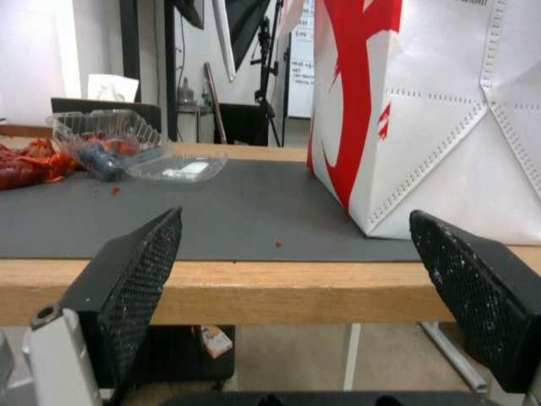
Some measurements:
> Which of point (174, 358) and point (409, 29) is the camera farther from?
point (174, 358)
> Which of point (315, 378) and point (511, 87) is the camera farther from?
point (315, 378)
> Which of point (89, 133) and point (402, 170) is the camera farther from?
point (89, 133)
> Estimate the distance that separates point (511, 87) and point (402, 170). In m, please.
about 0.108 meters
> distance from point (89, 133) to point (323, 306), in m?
about 0.418 meters
